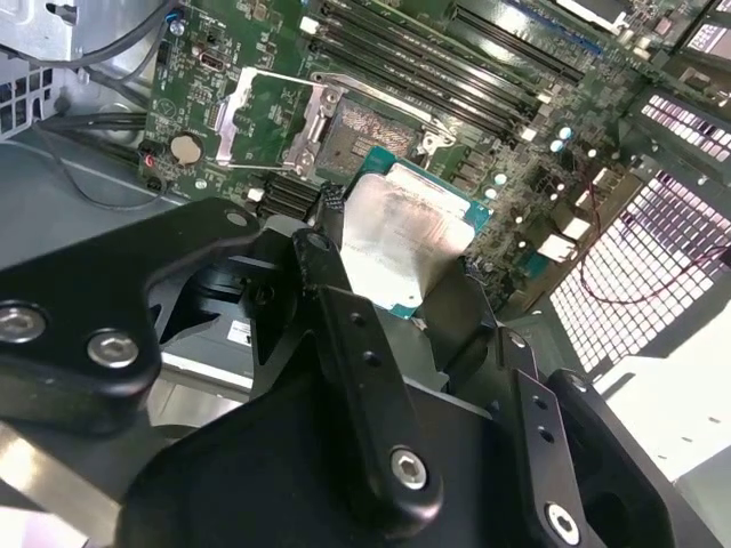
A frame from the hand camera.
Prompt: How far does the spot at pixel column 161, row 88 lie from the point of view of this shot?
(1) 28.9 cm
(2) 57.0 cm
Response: (1)

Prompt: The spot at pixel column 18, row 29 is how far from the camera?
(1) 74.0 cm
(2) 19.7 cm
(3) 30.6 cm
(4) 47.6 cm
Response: (2)

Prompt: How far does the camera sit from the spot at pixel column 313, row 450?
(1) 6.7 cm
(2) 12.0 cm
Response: (1)

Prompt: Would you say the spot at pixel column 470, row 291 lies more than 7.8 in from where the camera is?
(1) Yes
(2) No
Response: (2)

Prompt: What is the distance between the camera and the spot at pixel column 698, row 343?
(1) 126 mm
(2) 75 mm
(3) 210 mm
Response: (3)

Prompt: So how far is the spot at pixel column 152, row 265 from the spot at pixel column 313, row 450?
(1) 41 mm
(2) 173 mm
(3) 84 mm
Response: (1)

